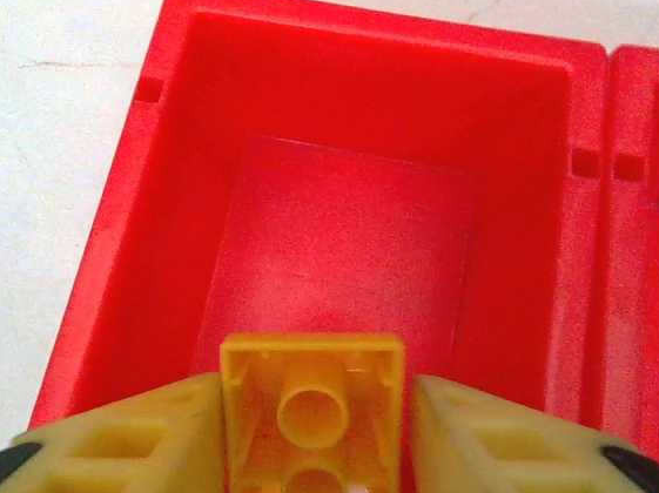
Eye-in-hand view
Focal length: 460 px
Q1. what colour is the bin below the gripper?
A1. the bin is red.

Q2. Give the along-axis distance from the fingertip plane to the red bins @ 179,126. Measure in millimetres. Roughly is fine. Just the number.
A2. 57

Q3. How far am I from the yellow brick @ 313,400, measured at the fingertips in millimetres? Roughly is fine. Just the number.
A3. 8

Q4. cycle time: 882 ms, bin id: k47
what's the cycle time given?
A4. 882 ms

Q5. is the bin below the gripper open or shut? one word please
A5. open

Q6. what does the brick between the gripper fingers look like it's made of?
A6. hard, shiny plastic

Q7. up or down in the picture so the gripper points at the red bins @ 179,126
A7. up

